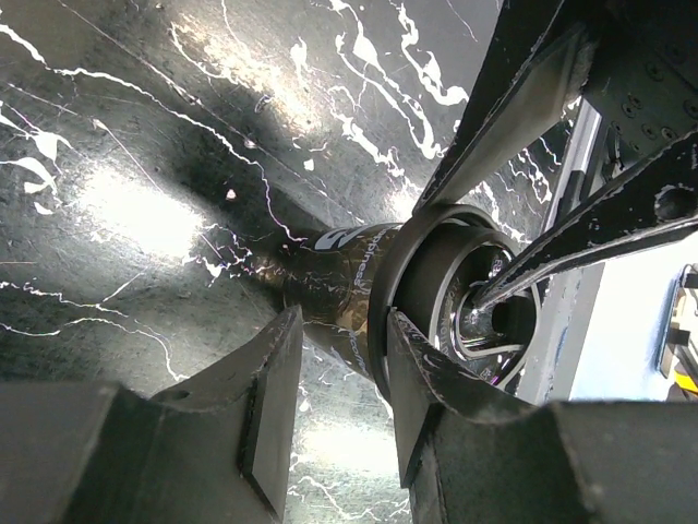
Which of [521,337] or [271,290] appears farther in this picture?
[271,290]

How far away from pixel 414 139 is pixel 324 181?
3.19 inches

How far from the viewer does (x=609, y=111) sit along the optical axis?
0.152 m

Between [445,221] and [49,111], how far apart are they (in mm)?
153

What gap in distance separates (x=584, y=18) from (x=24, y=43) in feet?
0.600

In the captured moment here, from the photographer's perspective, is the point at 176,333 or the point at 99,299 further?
the point at 176,333

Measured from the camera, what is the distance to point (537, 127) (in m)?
0.158

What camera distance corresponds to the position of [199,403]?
67mm

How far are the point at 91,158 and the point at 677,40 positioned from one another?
19.4 cm

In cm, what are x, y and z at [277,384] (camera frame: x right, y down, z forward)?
(-1.7, 2.7, 9.7)

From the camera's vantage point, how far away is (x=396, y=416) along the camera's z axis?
0.121 meters

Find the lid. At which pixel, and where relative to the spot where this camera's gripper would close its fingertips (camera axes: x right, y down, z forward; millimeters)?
(436, 296), offset (30, -9, -9)

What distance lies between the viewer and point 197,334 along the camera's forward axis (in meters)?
0.201

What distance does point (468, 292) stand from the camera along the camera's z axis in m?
0.158

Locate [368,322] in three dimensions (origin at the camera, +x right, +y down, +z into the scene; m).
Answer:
(0.006, 0.020, 0.148)

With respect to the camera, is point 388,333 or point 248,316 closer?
point 388,333

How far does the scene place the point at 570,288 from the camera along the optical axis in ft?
1.504

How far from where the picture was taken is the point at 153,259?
0.607ft
